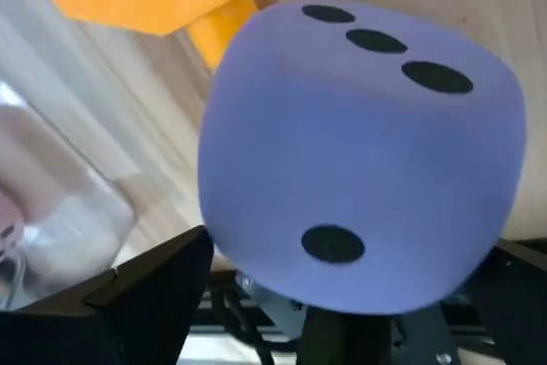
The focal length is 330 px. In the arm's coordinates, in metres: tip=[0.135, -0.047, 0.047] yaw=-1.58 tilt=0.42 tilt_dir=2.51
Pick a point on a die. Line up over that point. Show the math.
Die: pixel (360, 161)
Where the gripper would land: (361, 140)
Offset right in the image ≈ 0.006 m
Offset up in the image ≈ 0.044 m (as if seen from straight overhead; perspective puts the point's pixel below the landing spot)
Image right, in the arm's axes = (cos(yaw), sin(yaw)) = (cos(-1.58), sin(-1.58)) = (-0.009, -1.000)
Image up, in the arm's axes = (-sin(yaw), cos(yaw)) = (1.000, -0.009)
Move = offset right × image right + offset up × image up = 0.006 × (-0.009, -1.000) + 0.044 × (1.000, -0.009) = (0.044, -0.006) m
New position = tip + move = (0.135, -0.047) + (0.044, -0.006) = (0.179, -0.053) m
Distance to move = √(0.044² + (-0.006)²) = 0.044 m
Lined up before moving (within 0.02 m)? 0.044 ≥ 0.02, so no
